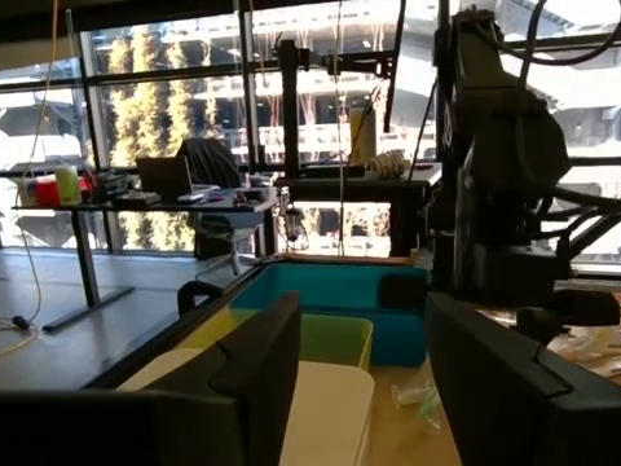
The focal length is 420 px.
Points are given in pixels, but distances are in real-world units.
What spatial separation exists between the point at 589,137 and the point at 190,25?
10.409 ft

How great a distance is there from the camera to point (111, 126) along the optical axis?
149.13 inches

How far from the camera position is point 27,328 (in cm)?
266.3

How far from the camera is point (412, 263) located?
82.2 centimetres

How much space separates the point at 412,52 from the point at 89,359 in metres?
2.220

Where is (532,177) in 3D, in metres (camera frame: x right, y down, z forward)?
(0.145, -0.036, 0.268)

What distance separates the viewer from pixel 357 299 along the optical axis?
66.6cm

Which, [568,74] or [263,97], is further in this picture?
[263,97]

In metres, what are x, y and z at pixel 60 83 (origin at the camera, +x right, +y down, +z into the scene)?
(-2.216, -1.323, 3.757)

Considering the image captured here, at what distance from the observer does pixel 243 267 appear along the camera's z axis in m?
3.401

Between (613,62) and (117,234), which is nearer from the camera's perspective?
(613,62)

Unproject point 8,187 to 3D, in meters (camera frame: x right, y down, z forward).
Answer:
(-2.922, -0.444, 4.108)

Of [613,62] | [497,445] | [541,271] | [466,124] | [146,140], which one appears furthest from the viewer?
[146,140]

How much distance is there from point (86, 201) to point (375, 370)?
94.83 inches

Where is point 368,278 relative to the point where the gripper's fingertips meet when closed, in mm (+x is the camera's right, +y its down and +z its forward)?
(77, 52, 549)

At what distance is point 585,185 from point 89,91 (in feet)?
13.659

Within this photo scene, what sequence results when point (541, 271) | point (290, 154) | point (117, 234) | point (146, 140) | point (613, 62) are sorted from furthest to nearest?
point (117, 234), point (146, 140), point (613, 62), point (290, 154), point (541, 271)

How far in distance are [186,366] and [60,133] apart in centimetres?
449.8

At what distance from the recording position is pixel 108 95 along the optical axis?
3.721 m

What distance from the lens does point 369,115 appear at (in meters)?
1.543

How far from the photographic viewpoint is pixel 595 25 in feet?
8.990

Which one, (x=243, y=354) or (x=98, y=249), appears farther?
(x=98, y=249)

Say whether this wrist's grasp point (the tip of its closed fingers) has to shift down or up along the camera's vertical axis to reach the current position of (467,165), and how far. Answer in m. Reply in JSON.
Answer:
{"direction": "up", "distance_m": 0.069}

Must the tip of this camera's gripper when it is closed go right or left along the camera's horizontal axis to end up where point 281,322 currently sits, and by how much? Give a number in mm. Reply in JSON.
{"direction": "left", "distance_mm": 19}

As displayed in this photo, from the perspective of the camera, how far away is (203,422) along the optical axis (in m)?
0.044

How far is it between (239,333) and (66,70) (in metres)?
4.457

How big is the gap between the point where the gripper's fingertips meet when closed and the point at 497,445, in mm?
47
